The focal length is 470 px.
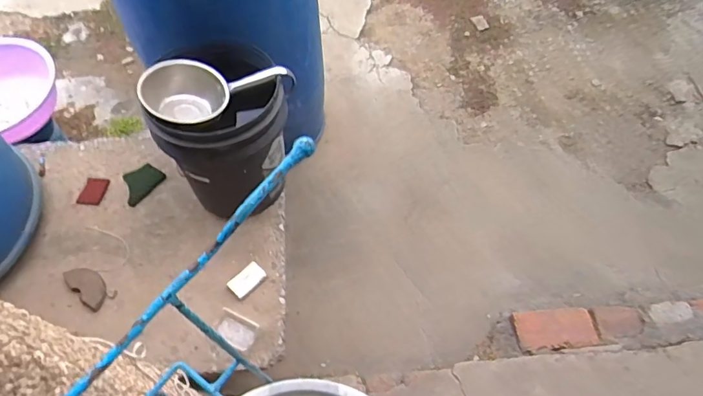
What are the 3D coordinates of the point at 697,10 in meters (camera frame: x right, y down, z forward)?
(1.382, -0.747, 1.860)

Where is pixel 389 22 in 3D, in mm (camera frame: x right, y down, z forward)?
(170, -773, 2053)

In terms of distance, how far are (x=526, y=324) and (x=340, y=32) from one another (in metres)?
1.397

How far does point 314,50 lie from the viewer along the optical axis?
55.83 inches

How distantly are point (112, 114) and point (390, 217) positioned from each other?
46.72 inches

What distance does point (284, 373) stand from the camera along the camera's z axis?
1.355m

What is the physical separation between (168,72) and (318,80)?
23.94 inches

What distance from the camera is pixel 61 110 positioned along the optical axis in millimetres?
1826

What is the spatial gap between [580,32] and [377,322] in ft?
5.011

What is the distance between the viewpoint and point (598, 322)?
1.383 m

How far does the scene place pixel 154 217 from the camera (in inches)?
49.85

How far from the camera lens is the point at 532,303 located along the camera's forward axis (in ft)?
4.786

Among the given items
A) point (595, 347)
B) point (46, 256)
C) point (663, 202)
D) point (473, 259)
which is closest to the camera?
point (46, 256)

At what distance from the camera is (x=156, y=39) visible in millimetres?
1168

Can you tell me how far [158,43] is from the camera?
1171mm

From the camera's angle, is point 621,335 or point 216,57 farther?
point 621,335

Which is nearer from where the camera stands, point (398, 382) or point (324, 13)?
point (398, 382)

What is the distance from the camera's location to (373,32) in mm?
2039

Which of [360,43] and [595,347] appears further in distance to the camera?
[360,43]

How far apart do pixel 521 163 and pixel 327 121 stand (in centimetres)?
76.3

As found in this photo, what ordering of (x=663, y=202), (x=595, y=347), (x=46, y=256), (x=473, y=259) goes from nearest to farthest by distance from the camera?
1. (x=46, y=256)
2. (x=595, y=347)
3. (x=473, y=259)
4. (x=663, y=202)

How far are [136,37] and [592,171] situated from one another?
1527mm

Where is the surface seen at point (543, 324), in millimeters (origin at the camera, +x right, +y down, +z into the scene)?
(551, 362, 1336)
